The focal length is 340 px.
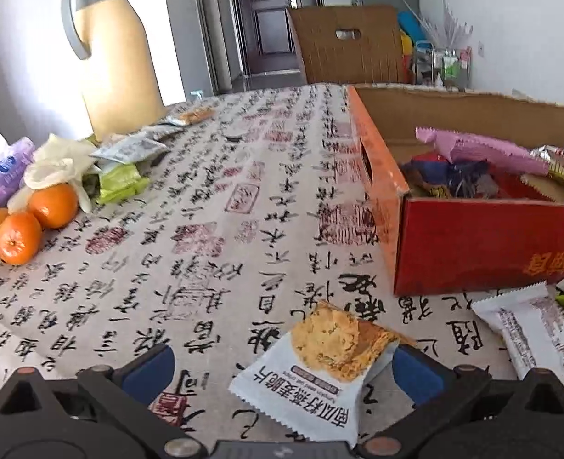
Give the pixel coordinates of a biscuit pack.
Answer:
(323,370)

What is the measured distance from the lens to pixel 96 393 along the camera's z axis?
2.77 inches

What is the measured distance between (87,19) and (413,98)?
19.42 inches

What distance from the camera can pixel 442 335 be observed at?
0.169 m

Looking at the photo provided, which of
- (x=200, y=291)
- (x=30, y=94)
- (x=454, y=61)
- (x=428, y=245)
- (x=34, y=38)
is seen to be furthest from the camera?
(x=30, y=94)

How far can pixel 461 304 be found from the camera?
0.183m

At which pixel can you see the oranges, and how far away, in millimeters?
(34, 225), 272 millimeters

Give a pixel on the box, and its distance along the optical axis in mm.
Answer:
(465, 250), 166 mm

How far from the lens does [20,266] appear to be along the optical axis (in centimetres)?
26.9

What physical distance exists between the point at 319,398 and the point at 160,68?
2.827 m

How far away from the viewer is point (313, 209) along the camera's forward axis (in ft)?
0.911

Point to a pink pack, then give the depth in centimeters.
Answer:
[479,151], 18.1 centimeters

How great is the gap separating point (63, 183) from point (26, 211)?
0.051 metres

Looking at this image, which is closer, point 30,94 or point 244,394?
point 244,394

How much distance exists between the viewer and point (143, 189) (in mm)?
349

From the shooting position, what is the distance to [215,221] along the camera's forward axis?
0.914ft

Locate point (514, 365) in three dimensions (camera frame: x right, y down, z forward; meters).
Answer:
(0.119, 0.066, 0.135)

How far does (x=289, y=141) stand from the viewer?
400mm

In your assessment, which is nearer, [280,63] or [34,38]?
[34,38]

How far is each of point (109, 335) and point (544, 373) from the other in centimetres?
22.5

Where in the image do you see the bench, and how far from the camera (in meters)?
(217, 241), 0.257 meters

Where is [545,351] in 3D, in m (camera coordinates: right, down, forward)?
(0.140, 0.061, 0.134)
